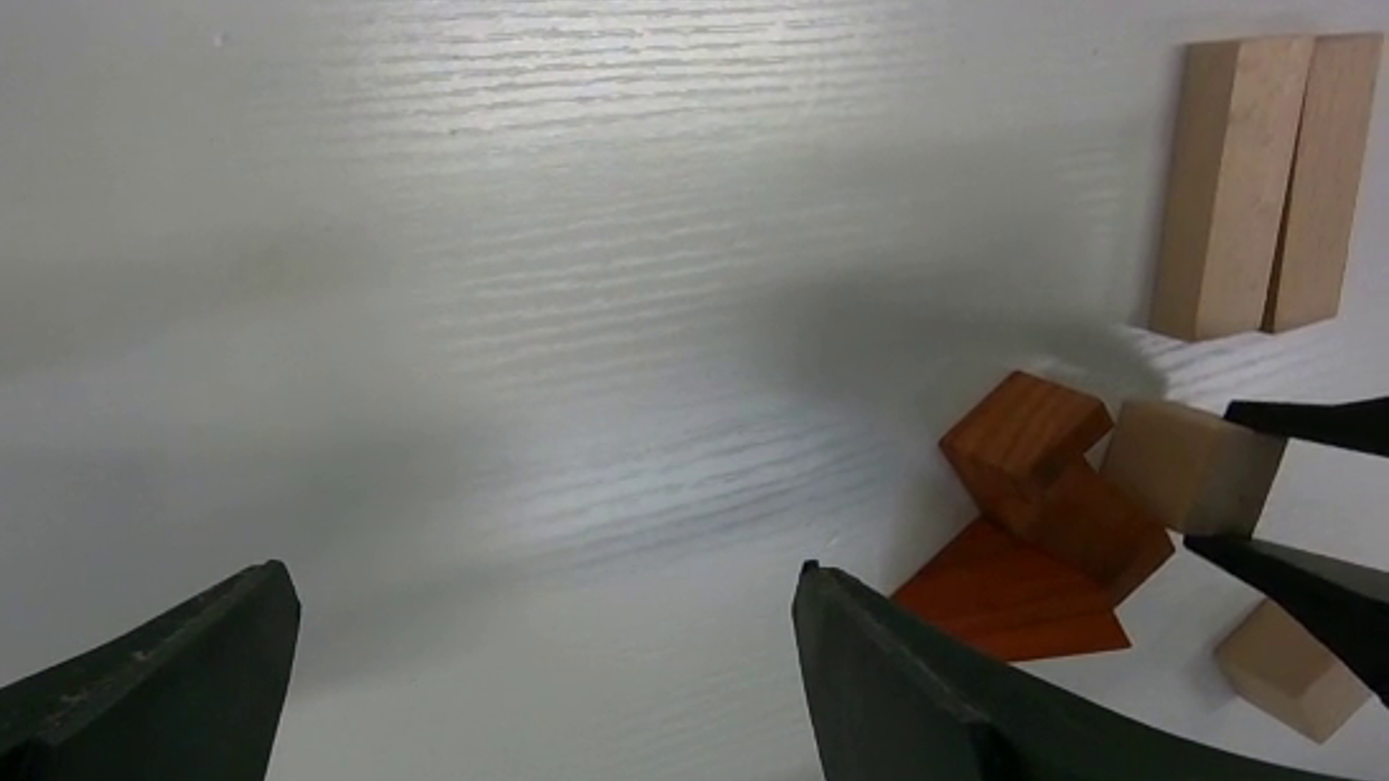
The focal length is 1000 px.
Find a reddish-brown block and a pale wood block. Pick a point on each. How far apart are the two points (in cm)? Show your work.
Reddish-brown block: pixel (1001, 596), depth ~ 26.0 cm
Pale wood block: pixel (1245, 82), depth ~ 24.1 cm
Gap in the image plane ~ 13.8 cm
Depth gap = 26.0 - 24.1 = 1.9 cm
Distance = sqrt(gap in the image plane**2 + depth gap**2) = sqrt(13.8**2 + 1.9**2) = 13.9 cm
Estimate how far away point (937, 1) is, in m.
0.220
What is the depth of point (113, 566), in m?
0.202
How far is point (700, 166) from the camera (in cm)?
21.5
